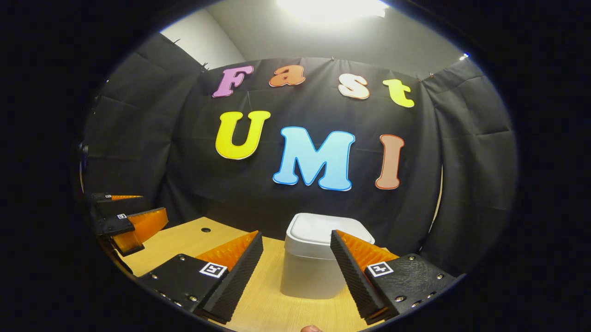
the surface at (383, 127) z distance from camera ... 24 inches
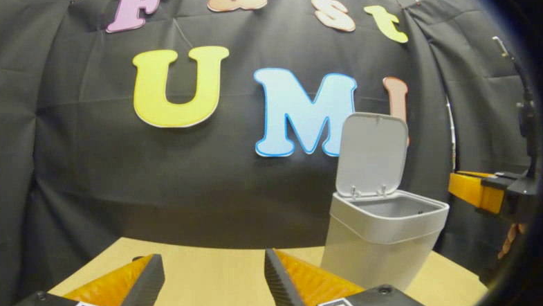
the bin seen at (381, 241) z distance from camera ... 13 inches
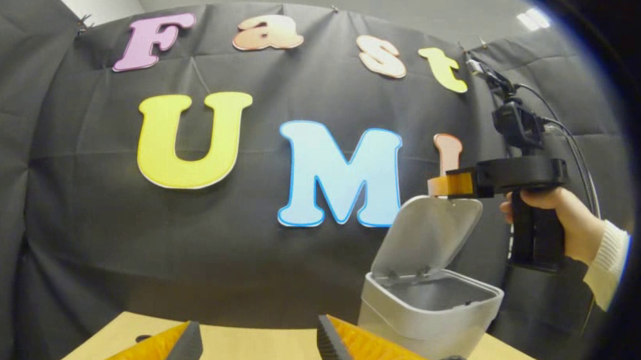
the surface at (118, 202) z distance from camera ... 22 inches
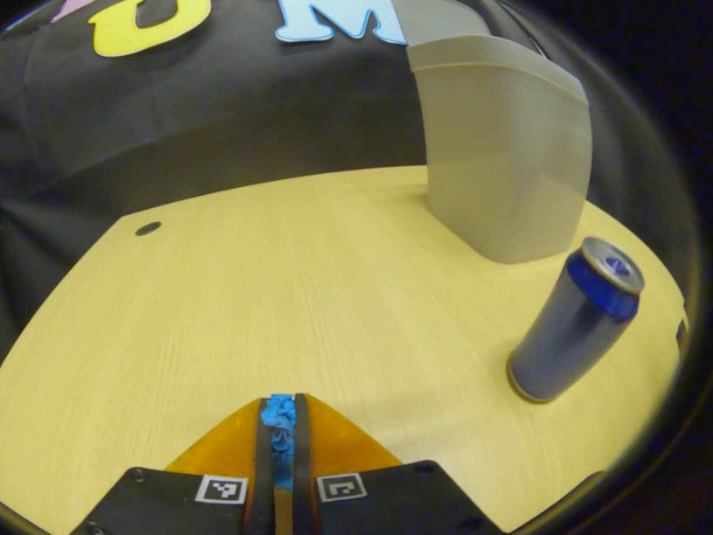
the crumpled blue paper seen at (281, 424) z distance from camera ... 4 inches
